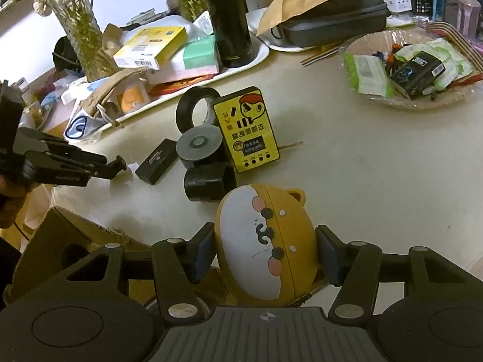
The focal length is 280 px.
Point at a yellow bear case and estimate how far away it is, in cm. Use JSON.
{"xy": [265, 245], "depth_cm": 11.3}
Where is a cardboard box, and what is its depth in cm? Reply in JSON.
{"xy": [59, 240], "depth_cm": 25.2}
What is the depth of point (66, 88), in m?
0.693
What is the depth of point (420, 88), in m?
0.346
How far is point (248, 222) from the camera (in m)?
0.119
